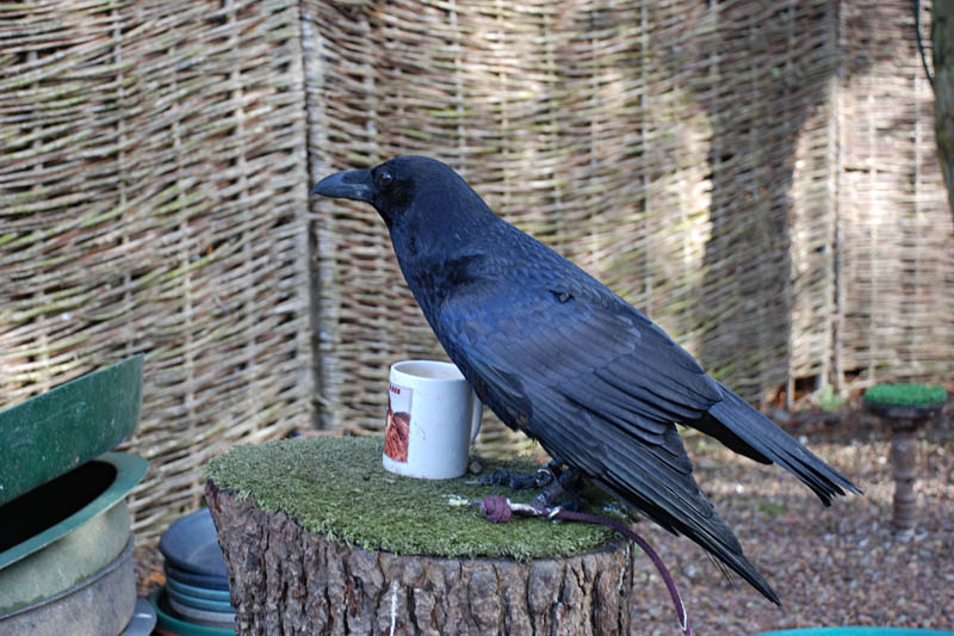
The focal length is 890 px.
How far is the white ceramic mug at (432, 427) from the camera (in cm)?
224.4
